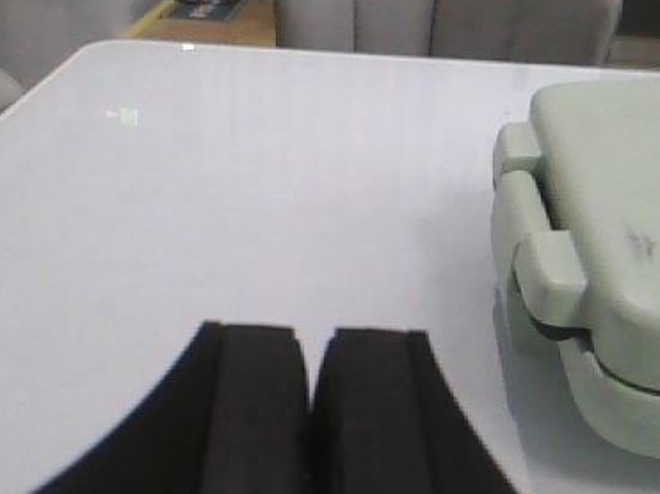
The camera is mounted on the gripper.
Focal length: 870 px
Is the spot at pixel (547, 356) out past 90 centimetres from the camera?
No
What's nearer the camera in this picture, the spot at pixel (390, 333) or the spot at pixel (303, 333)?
The spot at pixel (390, 333)
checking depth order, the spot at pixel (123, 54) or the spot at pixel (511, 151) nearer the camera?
The spot at pixel (511, 151)
